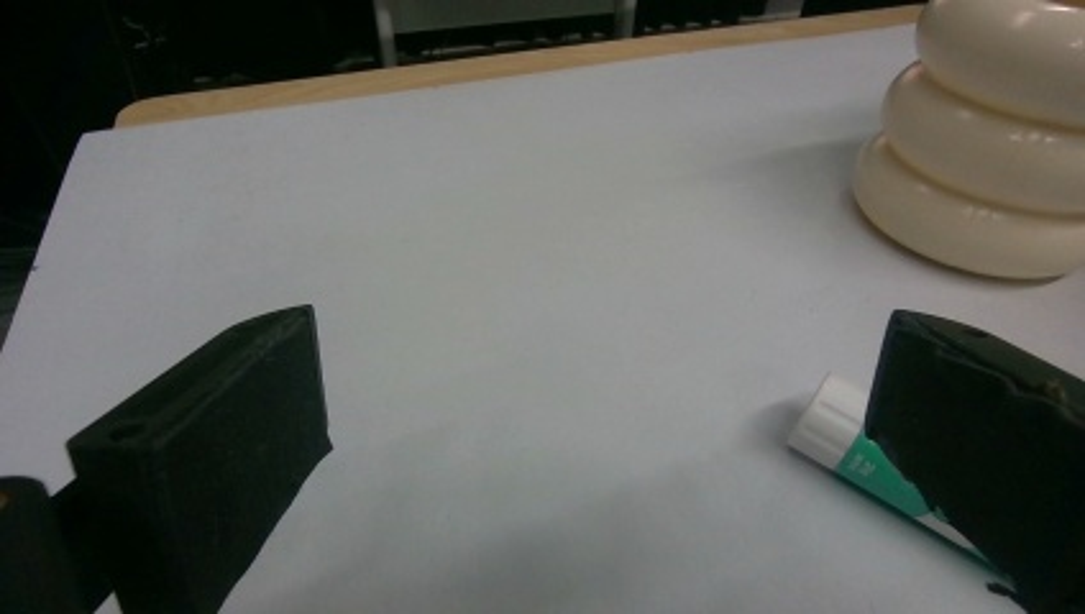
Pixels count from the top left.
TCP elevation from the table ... 6 centimeters
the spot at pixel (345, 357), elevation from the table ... 0 centimeters
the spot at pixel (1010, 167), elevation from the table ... 5 centimeters
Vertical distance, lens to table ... 15 centimeters
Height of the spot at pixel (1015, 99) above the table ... 7 centimeters
